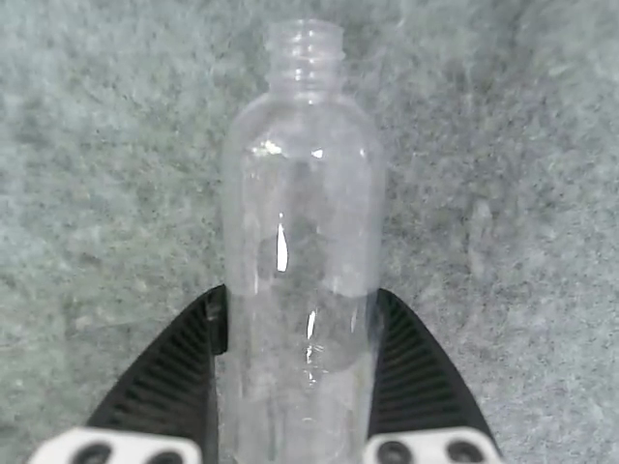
- distance the held bottle at x=302, y=262 to the point at x=580, y=289: 114 mm
- depth of the held bottle at x=302, y=262: 139 mm
- camera range to the point at x=580, y=289: 173 mm
- the point at x=253, y=15 depth (from camera): 131 mm
- camera-to-point at x=283, y=358 distance: 144 mm
